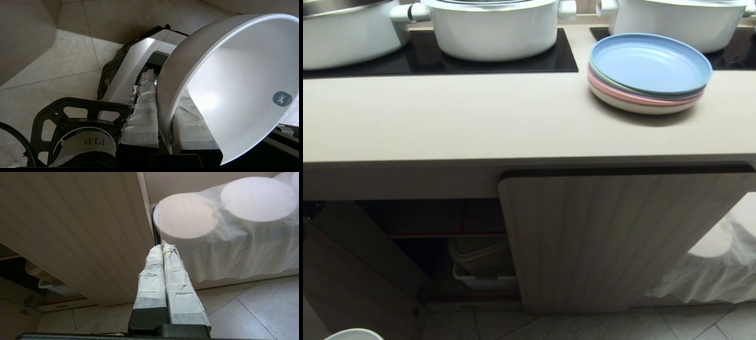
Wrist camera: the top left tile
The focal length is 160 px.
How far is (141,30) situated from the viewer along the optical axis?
0.833 m

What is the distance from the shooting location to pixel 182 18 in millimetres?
869

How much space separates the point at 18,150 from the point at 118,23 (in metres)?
0.936

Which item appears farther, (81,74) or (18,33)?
(81,74)

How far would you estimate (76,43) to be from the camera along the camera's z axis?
2.523ft

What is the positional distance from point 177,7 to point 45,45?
2.115ft

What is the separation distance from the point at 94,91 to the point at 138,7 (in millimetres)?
503

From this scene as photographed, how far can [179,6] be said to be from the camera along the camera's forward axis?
0.840 metres

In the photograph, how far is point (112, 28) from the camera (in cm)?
78.9

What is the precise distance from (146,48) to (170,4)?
1.158 feet

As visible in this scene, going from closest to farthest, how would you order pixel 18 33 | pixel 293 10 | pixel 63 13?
pixel 18 33
pixel 293 10
pixel 63 13

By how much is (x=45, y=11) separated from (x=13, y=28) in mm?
206

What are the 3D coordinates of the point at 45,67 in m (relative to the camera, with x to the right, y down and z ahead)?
(-0.510, -0.083, 0.772)

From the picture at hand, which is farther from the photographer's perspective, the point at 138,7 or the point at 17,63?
the point at 138,7

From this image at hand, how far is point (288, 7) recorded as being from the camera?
562 mm

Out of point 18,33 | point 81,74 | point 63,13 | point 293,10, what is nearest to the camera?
point 18,33

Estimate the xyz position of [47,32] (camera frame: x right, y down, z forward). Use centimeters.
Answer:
(-36.6, -18.6, 56.4)

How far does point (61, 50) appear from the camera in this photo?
0.761 m

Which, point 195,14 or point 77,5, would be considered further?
point 195,14

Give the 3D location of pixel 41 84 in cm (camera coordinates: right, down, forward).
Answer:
(-55.0, 0.4, 79.9)

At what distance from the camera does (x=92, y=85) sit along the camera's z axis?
87.6cm

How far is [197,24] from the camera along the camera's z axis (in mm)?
910

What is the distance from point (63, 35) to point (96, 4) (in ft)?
0.688
